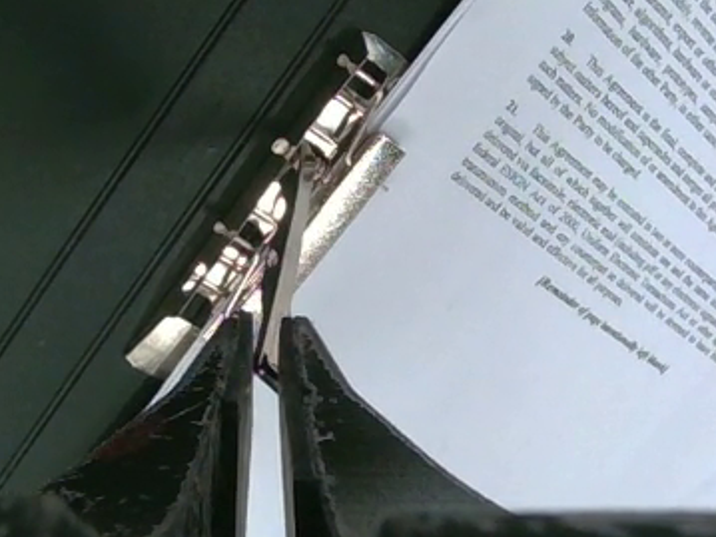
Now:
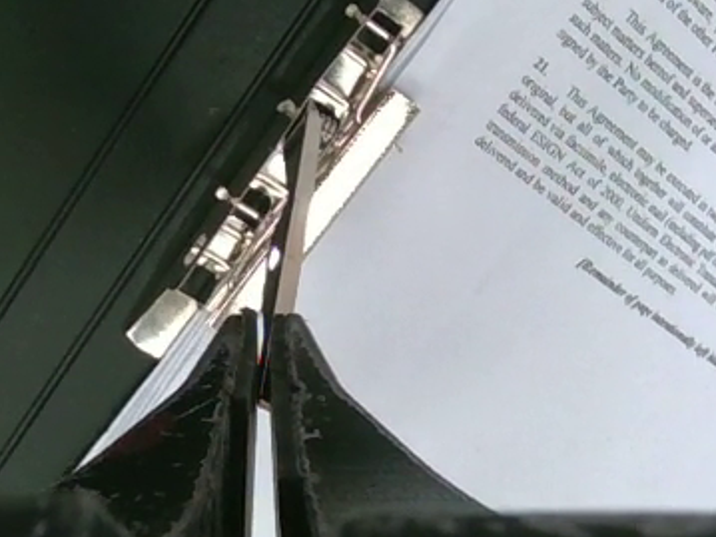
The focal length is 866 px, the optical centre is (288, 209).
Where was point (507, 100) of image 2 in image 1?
[481, 139]
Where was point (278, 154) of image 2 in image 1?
[272, 190]
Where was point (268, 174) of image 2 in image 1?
[262, 209]
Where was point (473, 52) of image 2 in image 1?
[451, 95]
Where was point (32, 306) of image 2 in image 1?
[39, 334]
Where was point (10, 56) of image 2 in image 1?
[24, 104]
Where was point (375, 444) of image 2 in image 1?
on the gripper
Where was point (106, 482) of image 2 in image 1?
on the gripper
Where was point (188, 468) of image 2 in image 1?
on the gripper
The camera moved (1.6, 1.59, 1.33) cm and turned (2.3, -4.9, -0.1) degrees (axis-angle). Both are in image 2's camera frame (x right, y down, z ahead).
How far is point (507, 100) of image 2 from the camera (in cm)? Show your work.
Match in image 1: (481, 139)
Lens distortion: small
With the camera's turn undone = (481, 139) rotated by (-2.3, 4.9, 0.1) degrees = (560, 173)
Disparity in y = 173 - 100 = 73 px
Pixels from centre = 173 - 209 = -36 px
Depth = (focal length · move down - pixels from centre · move ahead) / disparity = (866 · 1.59 - (-36) · 1.33) / 73 = (1376.94 - (-47.88)) / 73 = 1424.82 / 73 = 19.5 cm
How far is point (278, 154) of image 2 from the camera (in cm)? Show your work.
Match in image 1: (272, 190)
Lens distortion: small
With the camera's turn undone = (272, 190) rotated by (-2.3, 4.9, 0.1) degrees = (346, 225)
Disparity in y = 225 - 154 = 71 px
Pixels from centre = 225 - 209 = 16 px
Depth = (focal length · move down - pixels from centre · move ahead) / disparity = (866 · 1.59 - 16 · 1.33) / 71 = (1376.94 - 21.28) / 71 = 1355.66 / 71 = 19.1 cm
